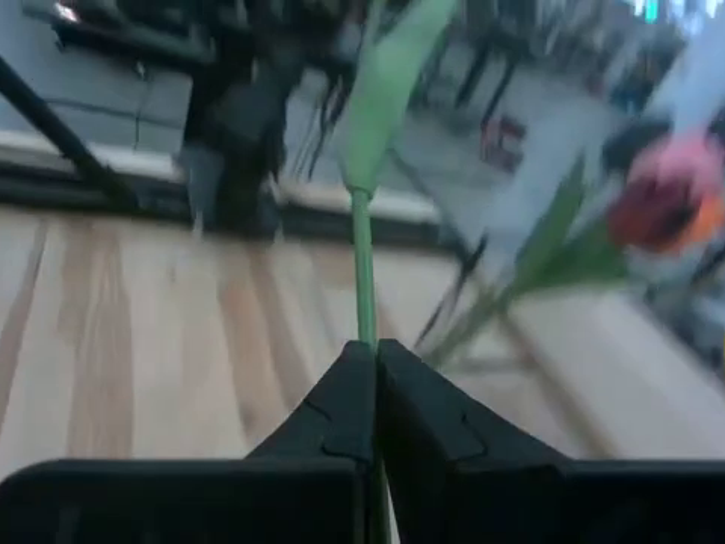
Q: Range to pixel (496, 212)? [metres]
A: Looks like 3.464 metres.
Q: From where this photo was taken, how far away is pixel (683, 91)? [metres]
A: Pixel (683, 91) sits about 4.675 metres away.
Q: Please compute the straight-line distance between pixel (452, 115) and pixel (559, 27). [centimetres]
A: About 115.2 centimetres, straight-line.
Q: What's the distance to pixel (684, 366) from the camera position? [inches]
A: The camera is 18.8 inches from pixel (684, 366).
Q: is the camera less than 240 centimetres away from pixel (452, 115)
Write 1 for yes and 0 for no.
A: 0
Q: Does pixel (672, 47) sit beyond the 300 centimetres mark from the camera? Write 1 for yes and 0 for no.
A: 1
